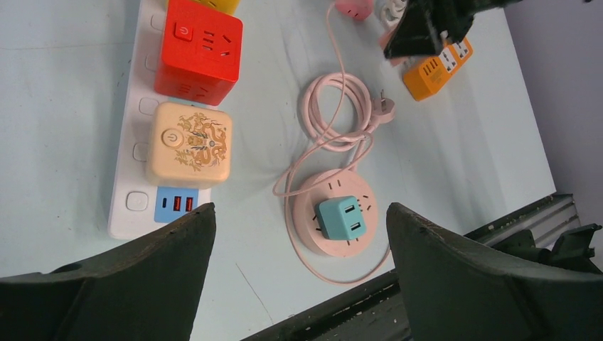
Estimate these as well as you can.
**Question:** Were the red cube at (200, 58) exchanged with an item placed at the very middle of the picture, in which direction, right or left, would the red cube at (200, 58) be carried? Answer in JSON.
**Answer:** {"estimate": "right"}

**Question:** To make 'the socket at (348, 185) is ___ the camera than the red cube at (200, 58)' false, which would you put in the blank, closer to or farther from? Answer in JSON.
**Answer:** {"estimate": "closer to"}

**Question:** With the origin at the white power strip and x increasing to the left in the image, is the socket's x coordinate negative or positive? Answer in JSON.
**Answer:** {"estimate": "negative"}

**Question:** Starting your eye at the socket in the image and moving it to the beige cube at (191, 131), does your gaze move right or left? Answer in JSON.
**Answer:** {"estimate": "left"}

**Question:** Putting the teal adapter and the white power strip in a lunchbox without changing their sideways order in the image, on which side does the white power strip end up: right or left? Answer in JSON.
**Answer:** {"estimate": "left"}

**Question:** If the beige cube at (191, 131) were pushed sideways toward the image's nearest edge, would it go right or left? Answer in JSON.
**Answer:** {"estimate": "left"}

